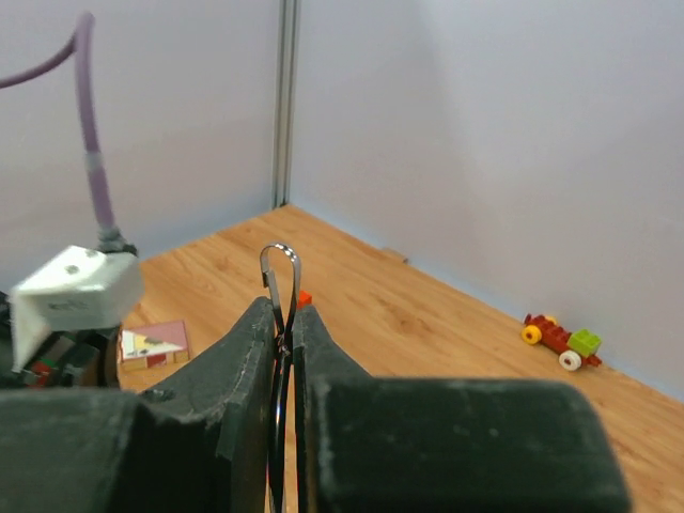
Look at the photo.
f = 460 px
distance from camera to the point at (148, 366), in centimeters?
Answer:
59.8
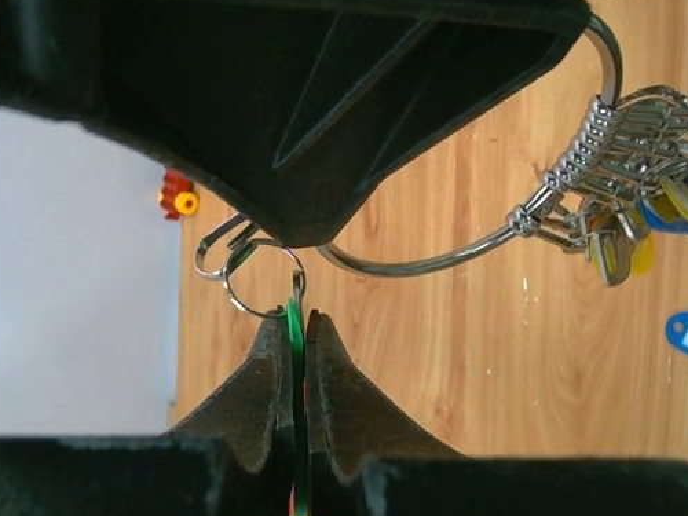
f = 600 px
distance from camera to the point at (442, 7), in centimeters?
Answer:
6.3
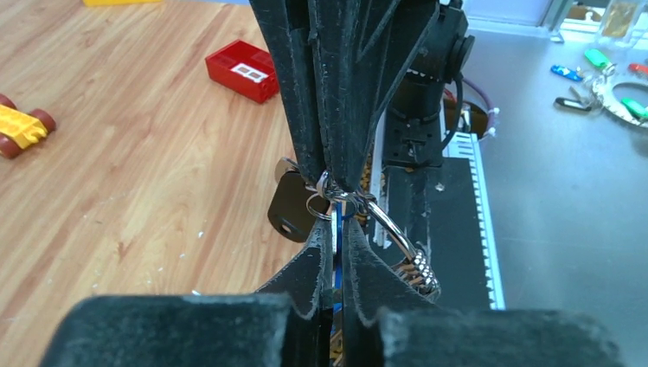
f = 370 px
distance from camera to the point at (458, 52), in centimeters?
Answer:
38.4
